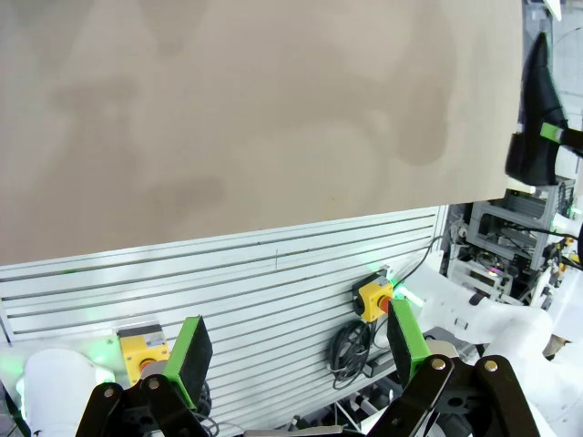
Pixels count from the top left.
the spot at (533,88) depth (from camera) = 39.4 cm
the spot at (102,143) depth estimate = 26.0 cm
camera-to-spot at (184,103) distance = 29.0 cm
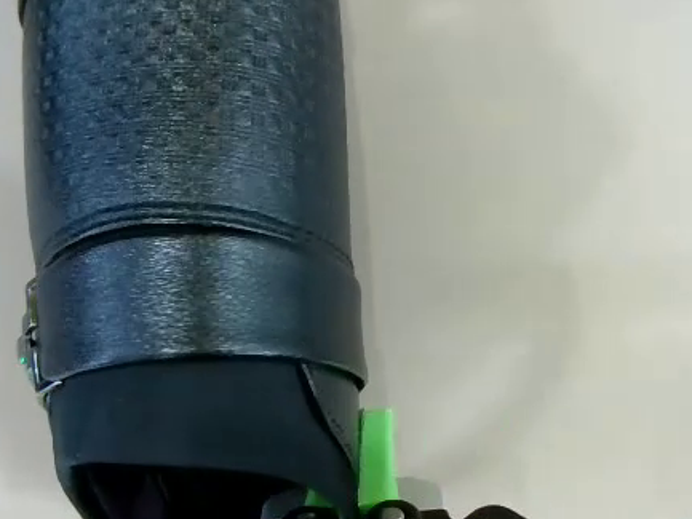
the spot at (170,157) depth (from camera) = 9.7 cm
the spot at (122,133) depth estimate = 9.7 cm
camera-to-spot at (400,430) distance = 21.1 cm
